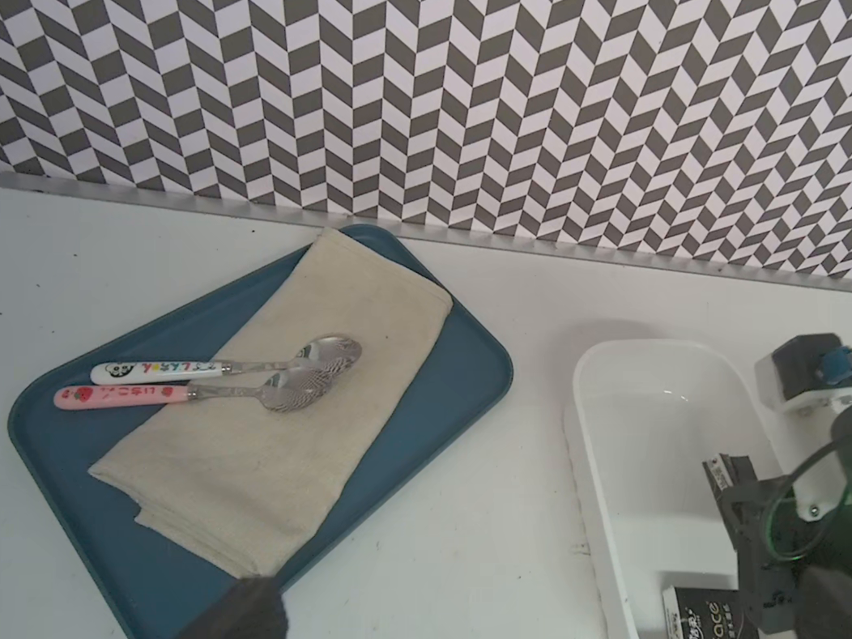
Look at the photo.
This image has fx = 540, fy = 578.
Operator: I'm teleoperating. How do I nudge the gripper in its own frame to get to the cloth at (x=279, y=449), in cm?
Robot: Move the gripper 15.9 cm to the left, 21.0 cm down and 24.0 cm forward.
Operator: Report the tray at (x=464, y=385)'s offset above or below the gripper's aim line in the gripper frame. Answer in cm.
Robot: For the arm to point straight at the tray at (x=464, y=385), its up/down shift in the end effector's frame is 22.0 cm down.
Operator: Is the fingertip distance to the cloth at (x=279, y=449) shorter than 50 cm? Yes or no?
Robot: yes
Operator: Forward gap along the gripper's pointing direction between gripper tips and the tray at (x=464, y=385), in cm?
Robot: 32.1 cm more.
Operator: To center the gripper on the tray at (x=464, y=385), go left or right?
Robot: Left, I think.
